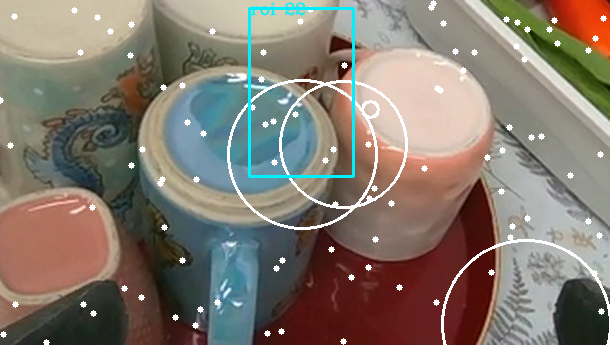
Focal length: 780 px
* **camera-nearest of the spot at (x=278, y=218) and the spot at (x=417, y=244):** The spot at (x=278, y=218)
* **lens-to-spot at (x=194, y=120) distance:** 331 mm
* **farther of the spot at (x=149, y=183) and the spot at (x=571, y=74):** The spot at (x=571, y=74)
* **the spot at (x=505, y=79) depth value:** 468 mm
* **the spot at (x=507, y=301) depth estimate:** 434 mm
